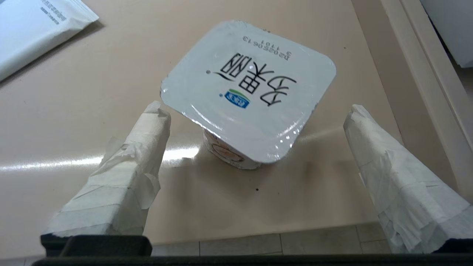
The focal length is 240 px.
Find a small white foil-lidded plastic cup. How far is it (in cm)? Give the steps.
Position in the image: (247, 83)
Endpoints: (190, 50), (306, 121)
Size in the image = √((306 − 190)² + (121 − 50)²) = 136 px
Real size ≈ 6.2 cm
Distance = focal length × real size ÷ size in the image = 240 × 6.2 ÷ 136 = 10.9 cm
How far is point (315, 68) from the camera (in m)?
0.107
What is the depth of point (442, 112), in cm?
14.4
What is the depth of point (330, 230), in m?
0.141
